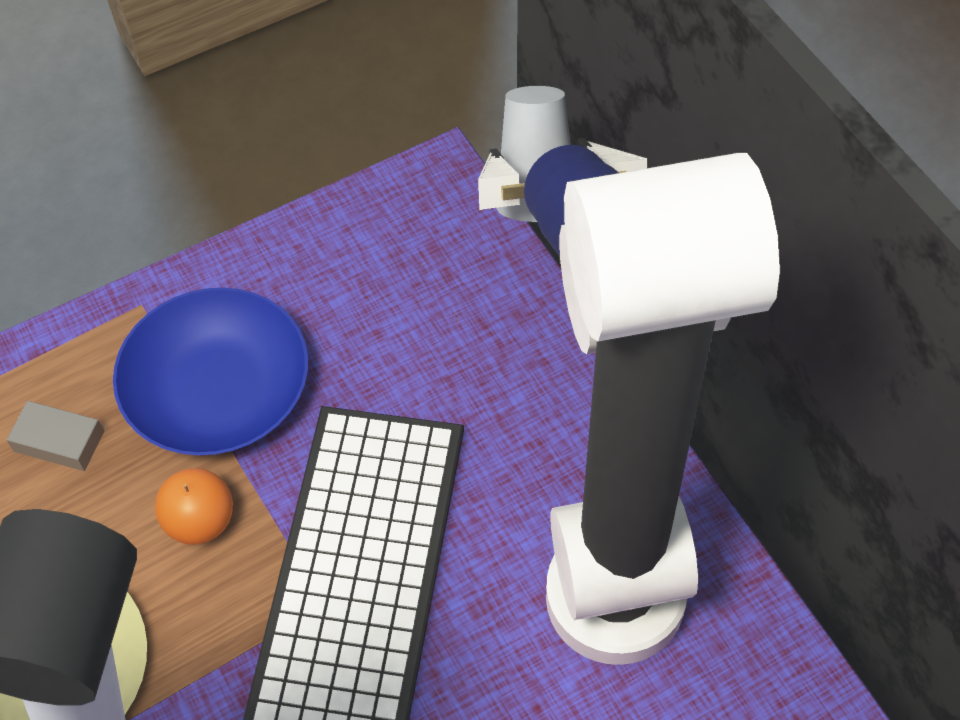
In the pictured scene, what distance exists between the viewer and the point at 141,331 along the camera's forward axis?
52.19 inches

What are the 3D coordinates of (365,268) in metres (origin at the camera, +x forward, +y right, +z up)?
(1.394, -0.110, 0.088)

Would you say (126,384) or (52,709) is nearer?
(52,709)

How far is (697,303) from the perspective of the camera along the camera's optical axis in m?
0.76

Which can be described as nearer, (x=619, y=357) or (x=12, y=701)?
(x=619, y=357)

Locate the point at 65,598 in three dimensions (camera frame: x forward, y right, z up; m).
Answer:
(0.618, -0.177, -0.102)

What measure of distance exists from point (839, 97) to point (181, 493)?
2.010 feet

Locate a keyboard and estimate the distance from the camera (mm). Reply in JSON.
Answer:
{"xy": [358, 570], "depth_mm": 1218}

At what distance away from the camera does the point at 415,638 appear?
3.892 ft

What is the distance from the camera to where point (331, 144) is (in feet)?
8.36

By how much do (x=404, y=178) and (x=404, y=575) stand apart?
1.421 feet

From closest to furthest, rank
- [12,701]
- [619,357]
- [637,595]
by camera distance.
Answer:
[619,357] < [637,595] < [12,701]

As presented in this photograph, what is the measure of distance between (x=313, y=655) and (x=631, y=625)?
0.26m

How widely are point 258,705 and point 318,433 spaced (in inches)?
9.82

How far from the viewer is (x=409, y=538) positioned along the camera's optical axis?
1.23 m

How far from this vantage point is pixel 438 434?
128.0 centimetres

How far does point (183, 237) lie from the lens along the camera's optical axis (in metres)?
2.45

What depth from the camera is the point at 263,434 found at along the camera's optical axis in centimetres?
126.2
